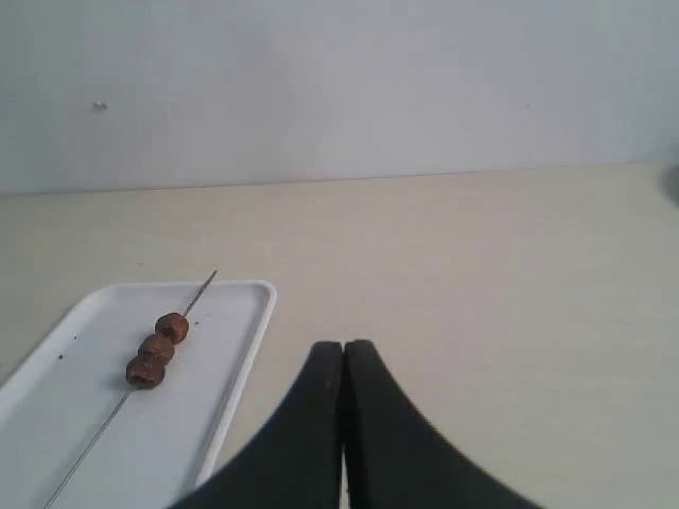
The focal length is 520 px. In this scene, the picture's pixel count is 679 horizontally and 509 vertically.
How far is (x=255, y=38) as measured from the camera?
59.3 cm

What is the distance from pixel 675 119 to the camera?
590 millimetres

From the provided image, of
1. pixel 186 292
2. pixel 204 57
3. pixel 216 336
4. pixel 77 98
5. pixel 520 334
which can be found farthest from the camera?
pixel 77 98

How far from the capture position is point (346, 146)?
0.657 m

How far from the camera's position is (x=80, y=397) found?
39.3cm

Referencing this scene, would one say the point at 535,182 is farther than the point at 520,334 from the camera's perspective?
Yes

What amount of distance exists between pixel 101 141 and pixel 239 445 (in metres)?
0.508

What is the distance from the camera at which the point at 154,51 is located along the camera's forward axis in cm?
61.6

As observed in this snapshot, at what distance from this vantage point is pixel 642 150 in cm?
61.6

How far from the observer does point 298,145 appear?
2.179ft

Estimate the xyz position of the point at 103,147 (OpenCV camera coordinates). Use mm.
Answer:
(-312, -114, 703)

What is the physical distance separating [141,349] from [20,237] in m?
0.355

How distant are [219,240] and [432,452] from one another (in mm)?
528

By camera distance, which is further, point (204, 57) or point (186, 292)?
point (204, 57)

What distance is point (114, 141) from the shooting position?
69.5cm

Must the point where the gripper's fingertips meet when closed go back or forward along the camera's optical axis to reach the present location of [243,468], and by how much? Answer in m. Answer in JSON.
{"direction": "back", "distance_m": 0.050}

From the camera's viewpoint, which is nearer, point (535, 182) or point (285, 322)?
point (285, 322)

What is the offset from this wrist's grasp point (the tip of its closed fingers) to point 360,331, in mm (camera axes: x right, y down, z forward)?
(17, 45, 301)

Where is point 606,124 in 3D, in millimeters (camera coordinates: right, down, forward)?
(307, -124, 603)

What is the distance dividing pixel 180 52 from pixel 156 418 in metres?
0.424

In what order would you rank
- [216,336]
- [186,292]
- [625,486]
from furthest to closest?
[186,292], [216,336], [625,486]

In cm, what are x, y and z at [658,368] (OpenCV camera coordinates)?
(21.7, 9.1, 35.7)

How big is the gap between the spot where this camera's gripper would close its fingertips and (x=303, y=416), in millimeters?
37

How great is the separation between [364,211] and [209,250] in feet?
0.587

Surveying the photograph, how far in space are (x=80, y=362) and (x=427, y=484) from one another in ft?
1.412

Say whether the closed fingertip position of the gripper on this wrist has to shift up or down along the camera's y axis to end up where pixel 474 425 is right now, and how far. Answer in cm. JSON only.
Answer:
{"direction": "down", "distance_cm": 8.8}

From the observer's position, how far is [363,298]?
18.02 inches
